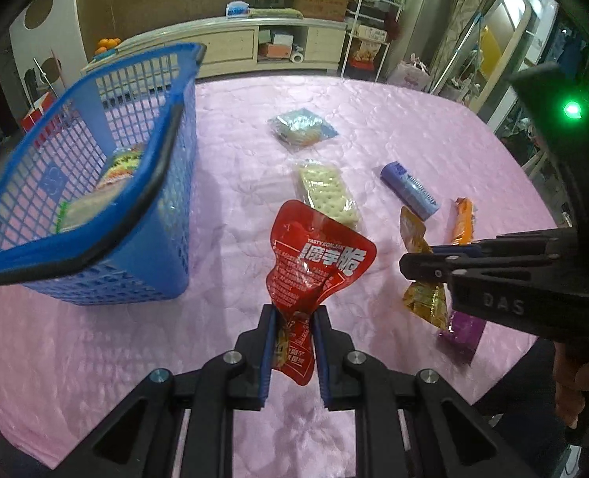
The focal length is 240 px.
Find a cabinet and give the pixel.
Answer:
(250,40)

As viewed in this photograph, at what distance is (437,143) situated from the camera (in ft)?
1.127

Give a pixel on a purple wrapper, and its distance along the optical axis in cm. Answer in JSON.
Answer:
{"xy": [462, 331], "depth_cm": 17.4}

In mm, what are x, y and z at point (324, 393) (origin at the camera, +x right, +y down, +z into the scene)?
(10, 51, 67)

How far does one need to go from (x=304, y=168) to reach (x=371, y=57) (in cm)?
169.6

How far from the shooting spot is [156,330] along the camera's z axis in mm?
156

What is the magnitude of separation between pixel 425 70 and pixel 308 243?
1.965 metres

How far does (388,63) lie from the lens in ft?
4.406

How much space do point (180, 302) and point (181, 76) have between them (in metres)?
0.170

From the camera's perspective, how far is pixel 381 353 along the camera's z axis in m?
0.169

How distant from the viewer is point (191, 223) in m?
0.209

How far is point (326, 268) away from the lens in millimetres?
120

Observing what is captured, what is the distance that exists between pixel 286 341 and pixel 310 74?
1709 millimetres

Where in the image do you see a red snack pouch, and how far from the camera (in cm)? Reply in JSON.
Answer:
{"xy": [317, 264], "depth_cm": 12.1}

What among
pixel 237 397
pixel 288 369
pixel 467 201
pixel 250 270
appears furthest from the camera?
pixel 467 201

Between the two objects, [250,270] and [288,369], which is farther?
[250,270]

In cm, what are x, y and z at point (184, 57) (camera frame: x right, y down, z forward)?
(-11.6, -19.6, 18.3)

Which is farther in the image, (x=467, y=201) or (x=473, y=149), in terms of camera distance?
(x=473, y=149)

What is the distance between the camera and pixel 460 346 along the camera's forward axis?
17.0 centimetres

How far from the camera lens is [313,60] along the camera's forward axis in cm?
130.6

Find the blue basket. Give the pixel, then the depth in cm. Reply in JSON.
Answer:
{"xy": [163, 236], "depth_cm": 11.9}
